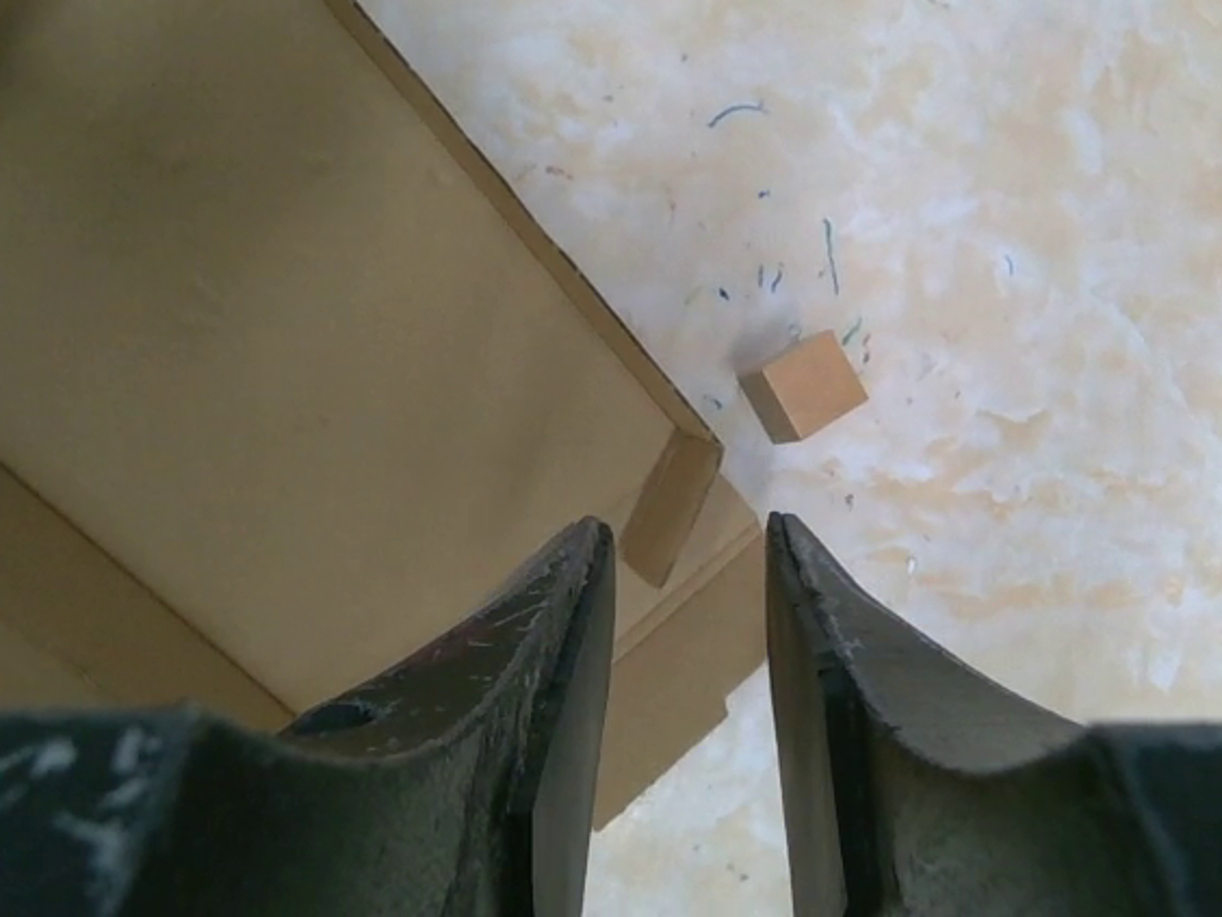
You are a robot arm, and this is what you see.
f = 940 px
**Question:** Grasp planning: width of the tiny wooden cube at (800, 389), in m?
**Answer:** 0.031 m

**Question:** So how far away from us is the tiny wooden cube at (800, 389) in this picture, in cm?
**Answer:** 27.1 cm

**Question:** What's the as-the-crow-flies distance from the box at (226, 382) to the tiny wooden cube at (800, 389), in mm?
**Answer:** 154 mm

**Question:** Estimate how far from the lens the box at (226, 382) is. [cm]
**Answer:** 24.0 cm

